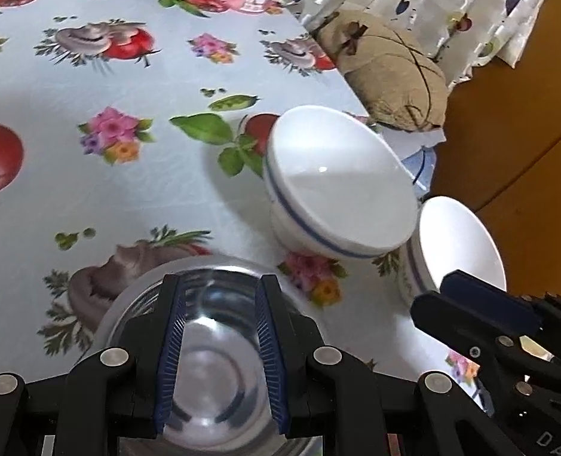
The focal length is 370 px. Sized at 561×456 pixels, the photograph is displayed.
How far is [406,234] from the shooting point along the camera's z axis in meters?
0.220

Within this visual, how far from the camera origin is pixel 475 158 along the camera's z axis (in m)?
0.913

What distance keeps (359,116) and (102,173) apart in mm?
277

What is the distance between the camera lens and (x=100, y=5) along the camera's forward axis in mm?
315

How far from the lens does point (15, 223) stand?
0.595ft

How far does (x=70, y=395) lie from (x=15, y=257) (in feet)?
0.526

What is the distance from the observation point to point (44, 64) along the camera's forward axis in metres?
0.244

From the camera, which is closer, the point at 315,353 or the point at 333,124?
the point at 315,353

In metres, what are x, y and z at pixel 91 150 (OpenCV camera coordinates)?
(-0.132, -0.053, 0.230)

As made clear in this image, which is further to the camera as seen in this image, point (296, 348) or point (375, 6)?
point (375, 6)

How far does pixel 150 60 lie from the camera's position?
300 mm

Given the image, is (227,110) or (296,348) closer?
(296,348)

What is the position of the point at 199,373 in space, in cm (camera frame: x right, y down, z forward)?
(-4.3, 8.4, 19.7)

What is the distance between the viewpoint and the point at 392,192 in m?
0.258

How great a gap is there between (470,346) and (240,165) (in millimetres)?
211

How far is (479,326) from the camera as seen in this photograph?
136 millimetres

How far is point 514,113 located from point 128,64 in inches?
35.79
